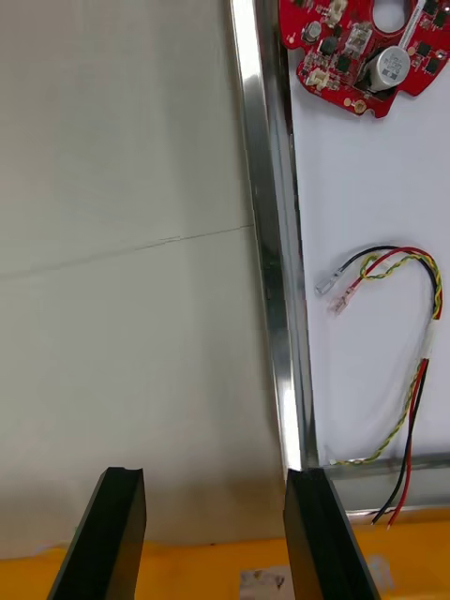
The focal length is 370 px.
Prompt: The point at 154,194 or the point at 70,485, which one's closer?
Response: Closer: the point at 154,194

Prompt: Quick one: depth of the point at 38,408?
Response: The camera is 240 mm from the point at 38,408.

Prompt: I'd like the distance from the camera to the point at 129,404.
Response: That's 236 mm.

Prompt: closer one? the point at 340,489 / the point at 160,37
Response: That's the point at 160,37.

